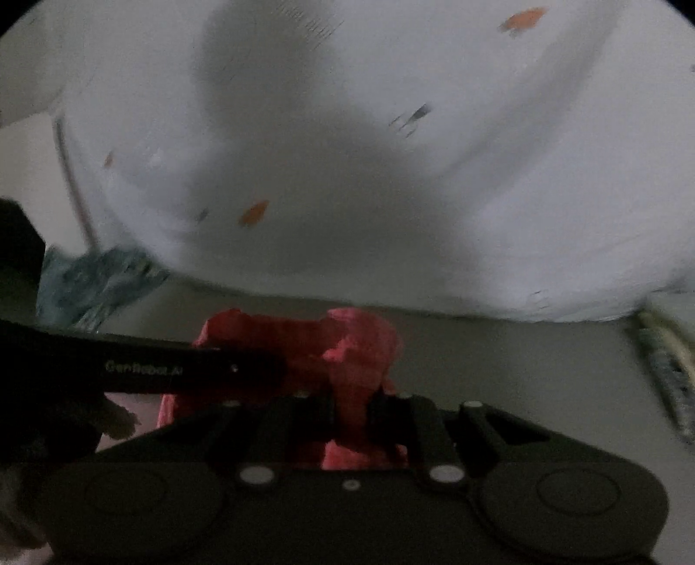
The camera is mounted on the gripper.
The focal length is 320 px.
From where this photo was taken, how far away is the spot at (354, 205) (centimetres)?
about 38.7cm

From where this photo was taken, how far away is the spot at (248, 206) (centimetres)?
about 43.4cm

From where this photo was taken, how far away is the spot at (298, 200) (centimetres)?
about 40.5cm

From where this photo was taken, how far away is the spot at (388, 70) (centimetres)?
about 28.8cm

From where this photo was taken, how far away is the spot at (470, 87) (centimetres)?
about 27.0cm

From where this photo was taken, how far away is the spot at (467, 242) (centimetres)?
about 36.9cm

